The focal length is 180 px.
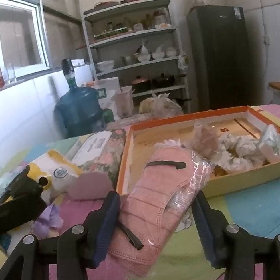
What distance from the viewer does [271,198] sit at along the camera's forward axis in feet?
0.566

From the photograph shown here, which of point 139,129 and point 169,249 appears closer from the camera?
point 169,249

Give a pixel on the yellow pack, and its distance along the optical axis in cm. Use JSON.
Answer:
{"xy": [55, 168], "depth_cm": 13.5}

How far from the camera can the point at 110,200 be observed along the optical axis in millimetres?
104

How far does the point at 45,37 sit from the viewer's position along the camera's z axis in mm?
1000

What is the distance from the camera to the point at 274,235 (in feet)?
0.421

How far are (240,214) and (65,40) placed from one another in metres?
2.188

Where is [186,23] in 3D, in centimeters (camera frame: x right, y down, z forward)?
(54.4, -146.9, 181.1)

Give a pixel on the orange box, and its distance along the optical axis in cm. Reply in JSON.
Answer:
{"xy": [260, 176], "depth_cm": 19.2}

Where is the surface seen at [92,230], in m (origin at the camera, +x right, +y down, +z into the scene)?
(-0.024, 0.044, 0.077)

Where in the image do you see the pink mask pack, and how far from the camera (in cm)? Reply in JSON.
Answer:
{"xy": [160, 199], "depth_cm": 10.1}

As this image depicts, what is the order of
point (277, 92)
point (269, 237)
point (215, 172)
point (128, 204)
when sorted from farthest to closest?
1. point (277, 92)
2. point (215, 172)
3. point (269, 237)
4. point (128, 204)

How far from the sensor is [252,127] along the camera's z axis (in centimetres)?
33.6

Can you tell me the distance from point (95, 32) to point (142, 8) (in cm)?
65.9

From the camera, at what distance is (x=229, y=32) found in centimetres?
139.9

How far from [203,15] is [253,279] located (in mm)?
1948

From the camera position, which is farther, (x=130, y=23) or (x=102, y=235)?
(x=130, y=23)

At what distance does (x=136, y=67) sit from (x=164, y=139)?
186.7 cm

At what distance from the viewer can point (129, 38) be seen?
1830 millimetres

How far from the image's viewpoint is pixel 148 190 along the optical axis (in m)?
0.109
